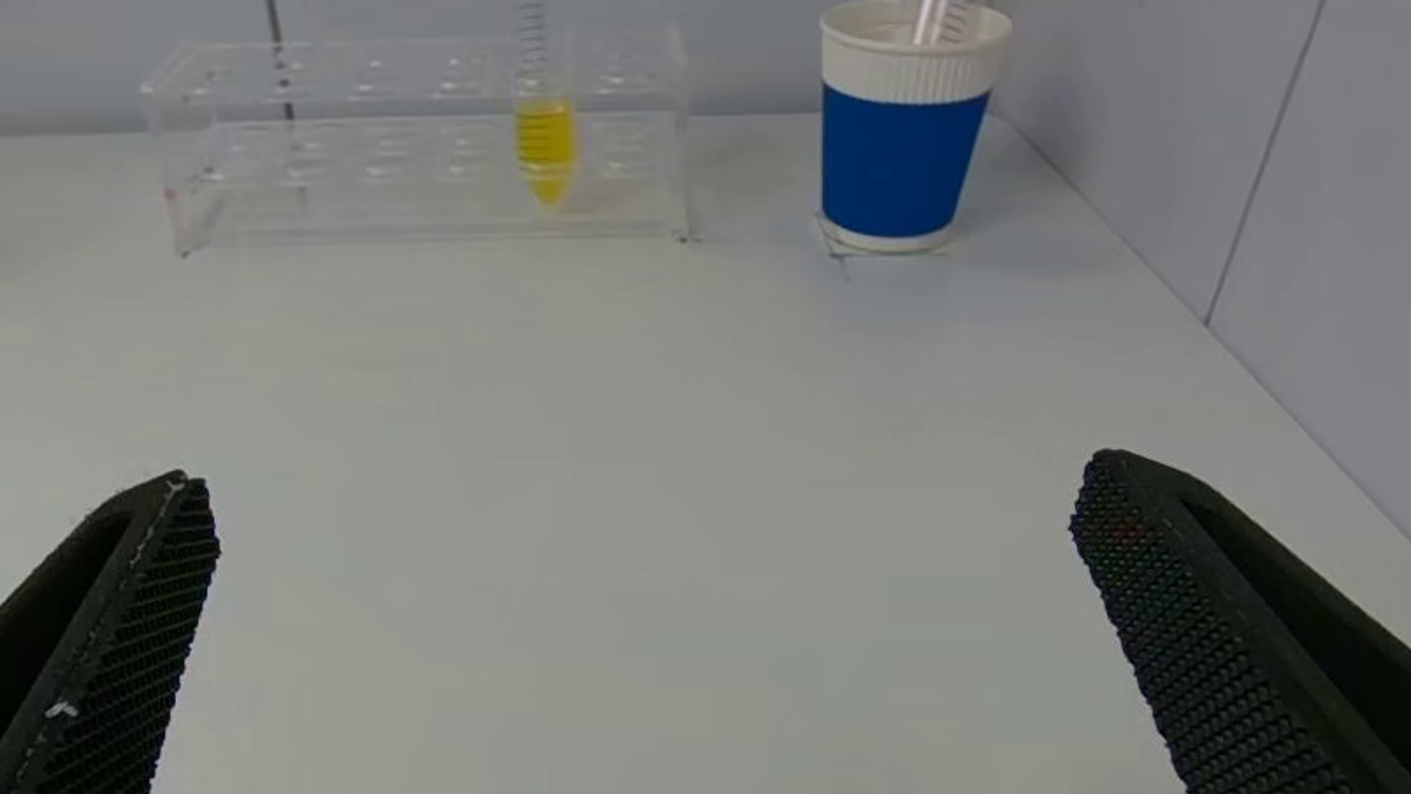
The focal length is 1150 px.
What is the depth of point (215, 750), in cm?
28.2
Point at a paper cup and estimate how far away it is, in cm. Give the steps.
Position in the image: (904, 93)
Edge pixels: (916, 46), (916, 250)
Size in pixels = 250 - 46 = 204 px
True size ≈ 8.5 cm
Distance from the camera = focal length * true size / size in pixels = 1150 * 8.5 / 204 = 47.9 cm
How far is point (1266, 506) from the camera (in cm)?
35.1
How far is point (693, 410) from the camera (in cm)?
40.2
